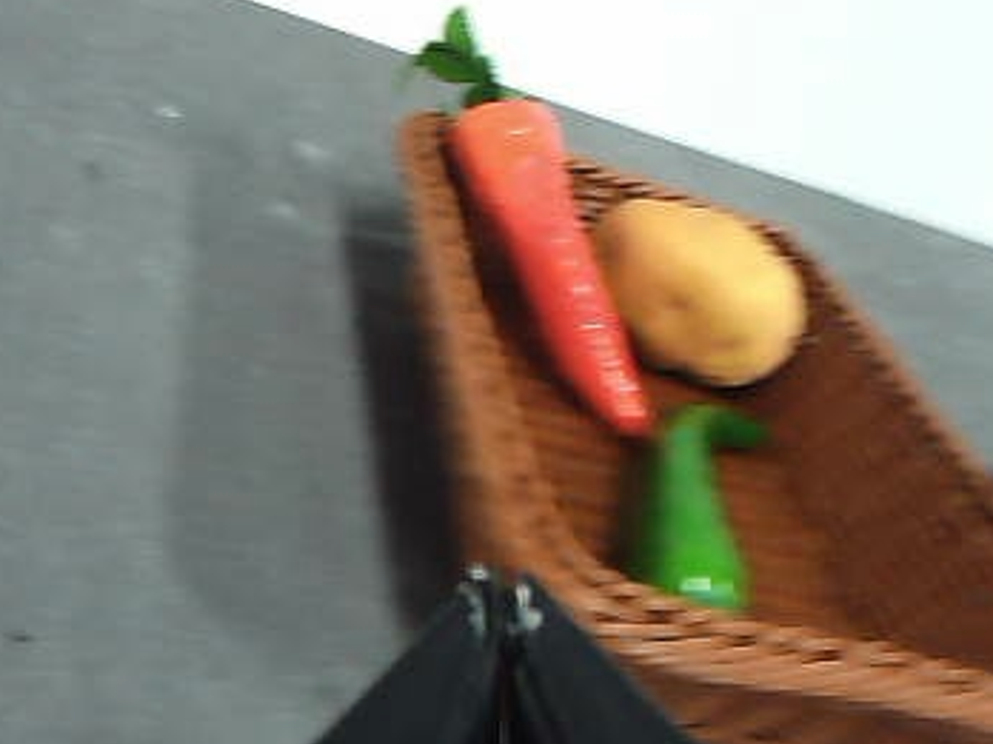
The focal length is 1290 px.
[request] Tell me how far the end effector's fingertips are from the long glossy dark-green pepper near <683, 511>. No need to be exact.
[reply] 244 mm
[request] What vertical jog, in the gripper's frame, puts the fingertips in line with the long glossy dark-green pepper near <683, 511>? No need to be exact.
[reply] down by 99 mm
